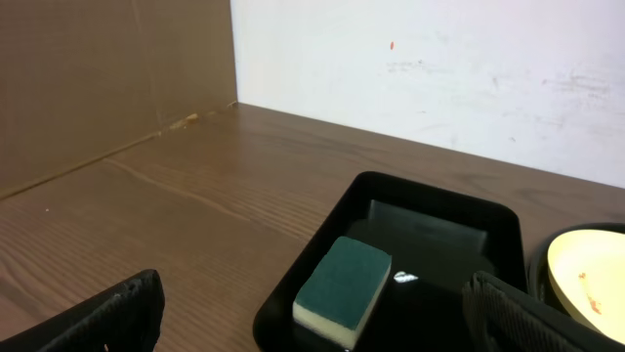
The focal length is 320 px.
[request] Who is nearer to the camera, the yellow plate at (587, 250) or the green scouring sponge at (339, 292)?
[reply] the green scouring sponge
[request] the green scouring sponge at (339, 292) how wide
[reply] 5.8 cm
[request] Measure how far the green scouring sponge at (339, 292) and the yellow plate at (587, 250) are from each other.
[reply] 28.9 cm
